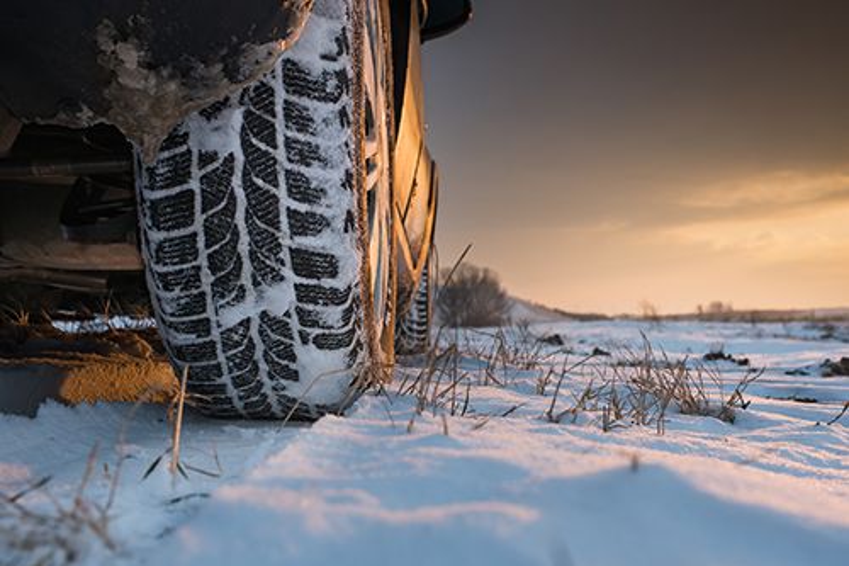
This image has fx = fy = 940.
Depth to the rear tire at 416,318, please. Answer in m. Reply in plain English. Maybe 4.56 metres.
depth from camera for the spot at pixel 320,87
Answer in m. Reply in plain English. It's roughly 2.23 metres from the lens.
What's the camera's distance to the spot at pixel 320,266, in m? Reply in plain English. I'd say 2.26 metres.
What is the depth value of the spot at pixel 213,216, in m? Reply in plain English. 2.21 metres.
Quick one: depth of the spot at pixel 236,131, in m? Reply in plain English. That's 2.19 metres.
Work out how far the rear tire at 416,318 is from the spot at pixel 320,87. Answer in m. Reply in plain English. Around 2.43 metres.
